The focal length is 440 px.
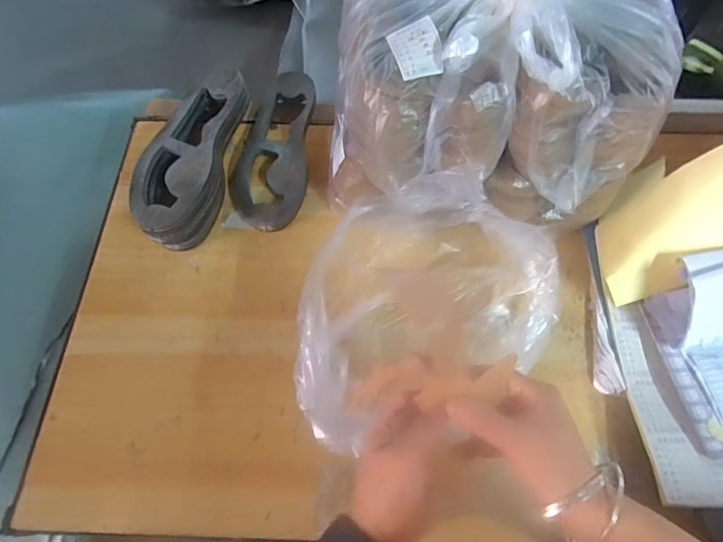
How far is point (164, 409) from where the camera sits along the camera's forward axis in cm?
55.0

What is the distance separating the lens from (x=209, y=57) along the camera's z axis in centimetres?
205.6

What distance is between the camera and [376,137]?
481 millimetres

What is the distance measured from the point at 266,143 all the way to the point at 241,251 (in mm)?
185

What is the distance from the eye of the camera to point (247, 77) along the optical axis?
2089mm

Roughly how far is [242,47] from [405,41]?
183.7cm

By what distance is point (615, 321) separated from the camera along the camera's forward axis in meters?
0.579

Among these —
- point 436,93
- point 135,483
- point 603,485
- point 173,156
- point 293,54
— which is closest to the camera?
point 603,485

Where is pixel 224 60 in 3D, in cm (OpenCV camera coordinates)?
(-63.8, -98.4, 204.6)

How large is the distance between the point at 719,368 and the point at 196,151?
2.392 ft

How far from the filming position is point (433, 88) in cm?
45.8

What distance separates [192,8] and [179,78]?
1.072ft

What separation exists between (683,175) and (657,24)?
0.586 ft

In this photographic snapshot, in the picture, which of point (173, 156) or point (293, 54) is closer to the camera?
point (173, 156)

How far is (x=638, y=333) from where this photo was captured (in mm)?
563

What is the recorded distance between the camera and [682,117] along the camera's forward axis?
801 mm

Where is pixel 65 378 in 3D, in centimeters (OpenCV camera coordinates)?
(-37.9, 13.8, 56.1)

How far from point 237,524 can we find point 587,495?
0.392 meters

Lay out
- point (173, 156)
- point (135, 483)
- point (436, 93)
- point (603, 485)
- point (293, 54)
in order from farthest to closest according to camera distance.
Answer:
point (293, 54) → point (173, 156) → point (135, 483) → point (436, 93) → point (603, 485)

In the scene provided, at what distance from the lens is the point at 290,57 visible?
4.453 ft

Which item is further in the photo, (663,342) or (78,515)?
(663,342)

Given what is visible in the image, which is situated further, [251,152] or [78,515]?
[251,152]

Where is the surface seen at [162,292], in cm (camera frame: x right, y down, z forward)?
(-27.8, 3.0, 61.2)
